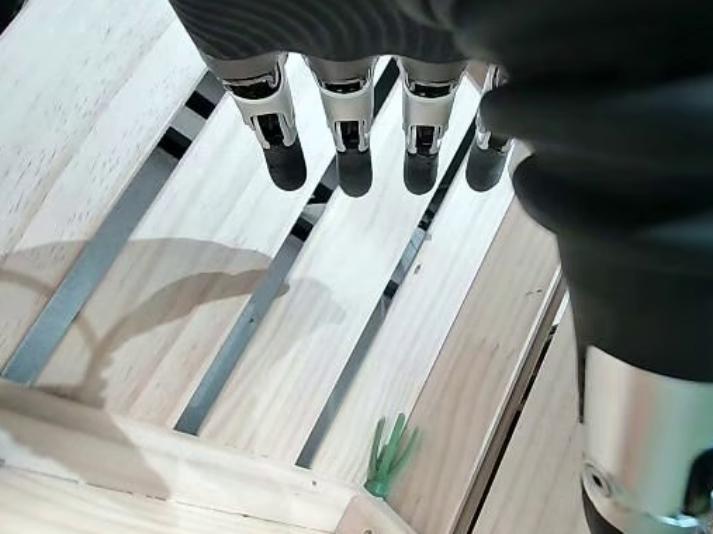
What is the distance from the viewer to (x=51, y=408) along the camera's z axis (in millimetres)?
192

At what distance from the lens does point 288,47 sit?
0.287 ft

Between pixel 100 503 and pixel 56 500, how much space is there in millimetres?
17

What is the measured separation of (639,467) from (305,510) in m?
0.215

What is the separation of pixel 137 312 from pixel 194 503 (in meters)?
0.093

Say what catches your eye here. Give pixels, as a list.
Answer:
- small green stem [388, 454]
- wooden crate slats [99, 132]

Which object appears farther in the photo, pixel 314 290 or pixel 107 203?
pixel 314 290

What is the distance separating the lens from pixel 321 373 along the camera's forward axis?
0.265 metres

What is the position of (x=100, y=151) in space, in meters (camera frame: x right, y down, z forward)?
(-0.111, -0.050, 0.203)

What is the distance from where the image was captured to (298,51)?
0.292 ft

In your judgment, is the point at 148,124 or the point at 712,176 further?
the point at 148,124

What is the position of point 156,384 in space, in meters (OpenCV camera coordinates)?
(-0.097, 0.058, 0.221)

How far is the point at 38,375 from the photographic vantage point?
194 millimetres

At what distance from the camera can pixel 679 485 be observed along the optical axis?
0.211 ft

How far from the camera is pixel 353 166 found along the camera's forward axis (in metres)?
0.169

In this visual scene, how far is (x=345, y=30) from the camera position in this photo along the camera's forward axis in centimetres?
7.9

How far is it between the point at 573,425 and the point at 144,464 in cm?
21.2

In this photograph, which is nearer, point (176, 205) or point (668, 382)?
point (668, 382)
